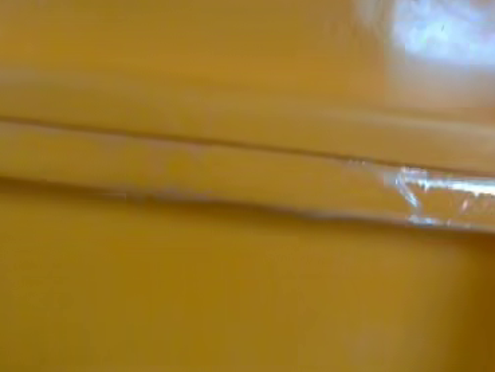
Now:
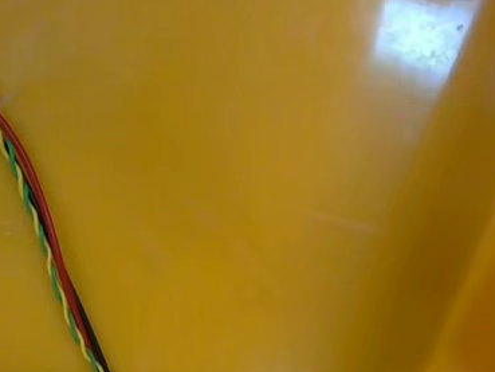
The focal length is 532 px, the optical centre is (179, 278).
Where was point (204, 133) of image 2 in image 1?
out of view
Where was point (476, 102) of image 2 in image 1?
out of view
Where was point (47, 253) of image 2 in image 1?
out of view
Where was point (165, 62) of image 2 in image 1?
out of view
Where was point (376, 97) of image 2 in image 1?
out of view
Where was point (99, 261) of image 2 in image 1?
out of view
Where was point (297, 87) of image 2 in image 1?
out of view
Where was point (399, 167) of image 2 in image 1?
out of view
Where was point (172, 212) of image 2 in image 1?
out of view
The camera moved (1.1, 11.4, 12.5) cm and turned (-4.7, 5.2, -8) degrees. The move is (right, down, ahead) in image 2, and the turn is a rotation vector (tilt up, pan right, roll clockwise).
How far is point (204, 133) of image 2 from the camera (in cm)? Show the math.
Match in image 1: out of view, so can't triangulate
Estimated depth ≈ 13.6 cm
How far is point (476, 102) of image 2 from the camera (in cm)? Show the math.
Match in image 1: out of view, so can't triangulate
Estimated depth ≈ 13.6 cm
